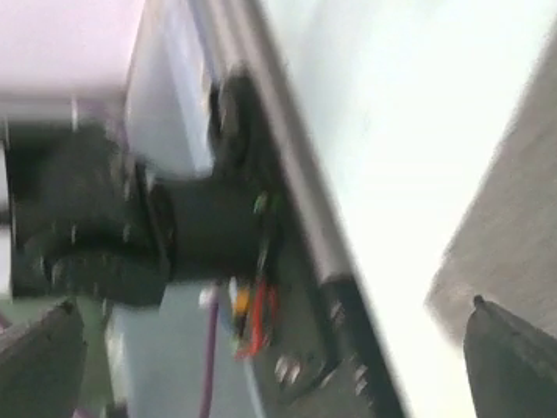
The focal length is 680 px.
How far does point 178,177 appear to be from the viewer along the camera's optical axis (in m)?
0.38

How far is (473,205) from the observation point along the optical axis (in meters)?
0.24

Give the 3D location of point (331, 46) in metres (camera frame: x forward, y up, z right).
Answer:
(0.333, 0.080, 0.026)

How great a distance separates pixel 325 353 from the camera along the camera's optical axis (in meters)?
0.33

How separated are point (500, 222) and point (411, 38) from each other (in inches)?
3.53

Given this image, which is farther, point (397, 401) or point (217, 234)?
point (217, 234)

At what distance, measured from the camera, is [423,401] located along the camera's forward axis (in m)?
0.28

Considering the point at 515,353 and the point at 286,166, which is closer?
the point at 515,353

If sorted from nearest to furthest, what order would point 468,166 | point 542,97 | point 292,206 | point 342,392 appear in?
point 542,97, point 468,166, point 342,392, point 292,206

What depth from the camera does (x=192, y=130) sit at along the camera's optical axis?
522mm

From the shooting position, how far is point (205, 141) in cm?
49.8

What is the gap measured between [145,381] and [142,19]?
36.4cm

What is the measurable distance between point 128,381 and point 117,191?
0.51 m

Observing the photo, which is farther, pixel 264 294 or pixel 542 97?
pixel 264 294

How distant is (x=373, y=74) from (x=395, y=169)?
0.149ft

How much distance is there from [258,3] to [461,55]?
0.19 meters

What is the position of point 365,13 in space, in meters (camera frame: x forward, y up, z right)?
(0.305, 0.088, 0.039)

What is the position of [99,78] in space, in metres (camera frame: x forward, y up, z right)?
(0.705, 0.135, -0.186)

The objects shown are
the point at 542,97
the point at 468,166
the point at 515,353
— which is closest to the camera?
the point at 515,353

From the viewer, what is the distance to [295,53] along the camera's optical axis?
0.37 metres

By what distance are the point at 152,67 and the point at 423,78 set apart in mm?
400

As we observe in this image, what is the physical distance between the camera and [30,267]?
310mm

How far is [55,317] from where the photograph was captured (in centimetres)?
12.9
